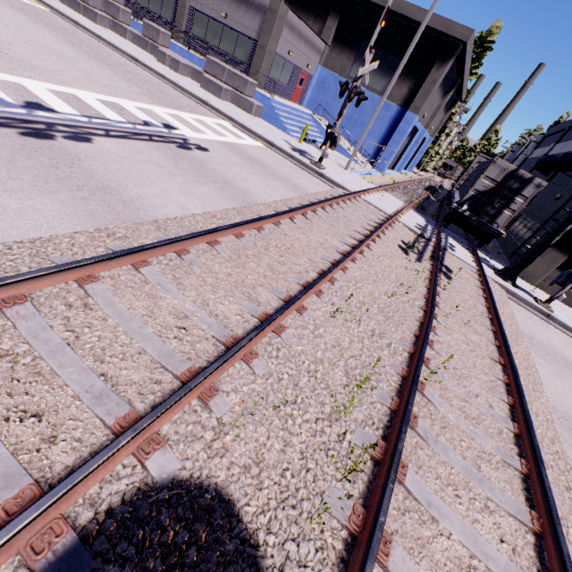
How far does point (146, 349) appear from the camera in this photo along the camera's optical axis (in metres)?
3.22

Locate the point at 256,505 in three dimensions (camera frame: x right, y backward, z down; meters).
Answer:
(-0.27, -2.62, 2.01)

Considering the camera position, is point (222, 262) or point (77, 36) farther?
point (77, 36)

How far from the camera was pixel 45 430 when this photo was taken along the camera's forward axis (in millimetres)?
2314

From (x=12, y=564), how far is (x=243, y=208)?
6994 millimetres

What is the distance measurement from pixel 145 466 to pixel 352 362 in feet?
10.8

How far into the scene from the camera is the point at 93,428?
2.45 meters

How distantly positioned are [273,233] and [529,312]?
11.7 meters

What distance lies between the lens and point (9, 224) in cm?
402

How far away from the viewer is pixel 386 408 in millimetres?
4109

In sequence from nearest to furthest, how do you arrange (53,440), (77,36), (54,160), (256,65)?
(53,440) → (54,160) → (77,36) → (256,65)

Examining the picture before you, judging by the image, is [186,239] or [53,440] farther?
[186,239]

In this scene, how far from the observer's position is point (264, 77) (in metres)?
19.3

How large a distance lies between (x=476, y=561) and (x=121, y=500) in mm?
3562

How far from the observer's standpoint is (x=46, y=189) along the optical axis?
4.93 m

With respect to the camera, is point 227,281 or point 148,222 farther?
point 148,222

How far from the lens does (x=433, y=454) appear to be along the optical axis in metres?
3.86

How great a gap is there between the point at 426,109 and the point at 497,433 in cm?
3127

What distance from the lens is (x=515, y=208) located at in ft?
46.4

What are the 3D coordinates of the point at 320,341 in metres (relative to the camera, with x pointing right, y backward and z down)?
(0.56, -4.63, 0.90)

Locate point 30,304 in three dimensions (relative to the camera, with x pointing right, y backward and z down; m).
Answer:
(-2.66, -2.98, 0.19)

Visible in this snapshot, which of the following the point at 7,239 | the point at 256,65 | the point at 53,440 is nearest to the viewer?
the point at 53,440

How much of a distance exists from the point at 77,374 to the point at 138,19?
33.6 metres
